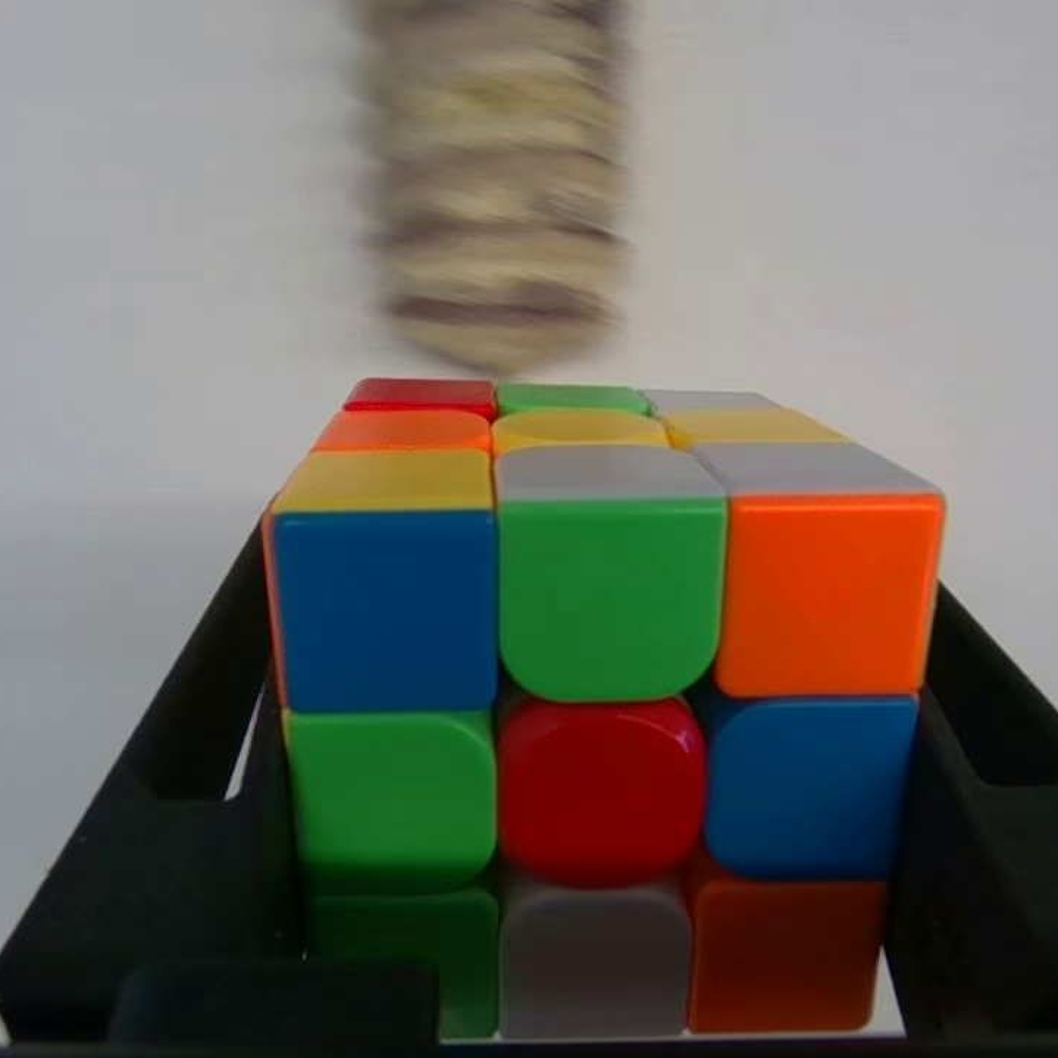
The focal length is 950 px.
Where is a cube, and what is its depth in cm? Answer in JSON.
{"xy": [613, 509], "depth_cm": 7.9}
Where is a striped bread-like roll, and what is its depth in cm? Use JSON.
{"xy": [503, 112], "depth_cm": 22.6}
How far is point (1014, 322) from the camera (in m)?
0.25
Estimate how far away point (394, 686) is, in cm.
8.4
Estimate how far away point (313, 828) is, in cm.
8.9
